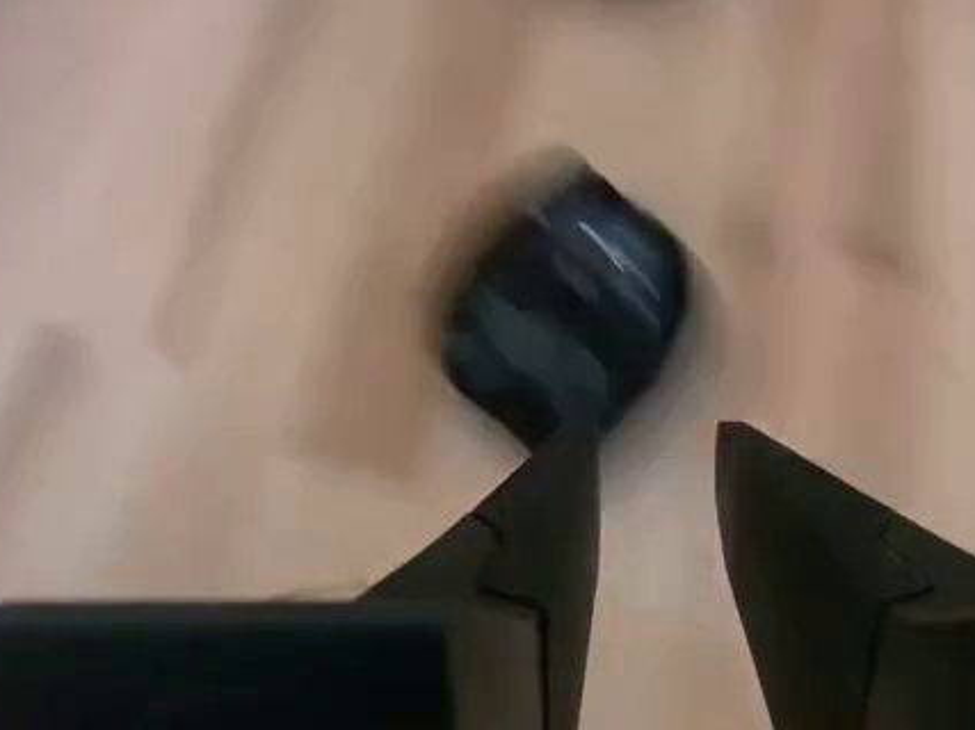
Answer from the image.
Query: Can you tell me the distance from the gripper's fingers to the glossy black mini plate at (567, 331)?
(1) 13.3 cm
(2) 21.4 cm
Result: (1) 13.3 cm
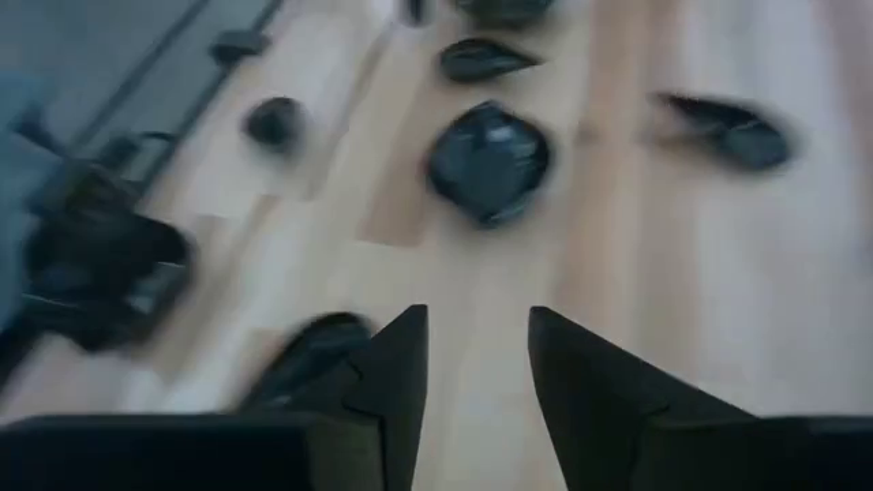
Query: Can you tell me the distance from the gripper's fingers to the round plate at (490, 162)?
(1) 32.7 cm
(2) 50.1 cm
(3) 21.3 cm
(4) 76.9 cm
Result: (3) 21.3 cm
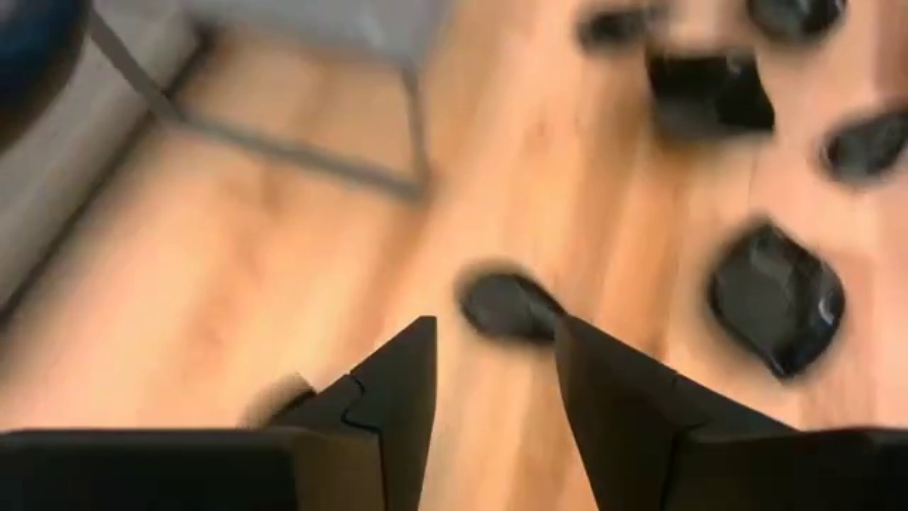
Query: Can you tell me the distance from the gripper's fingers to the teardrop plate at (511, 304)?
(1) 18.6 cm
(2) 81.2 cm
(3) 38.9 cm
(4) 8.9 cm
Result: (1) 18.6 cm
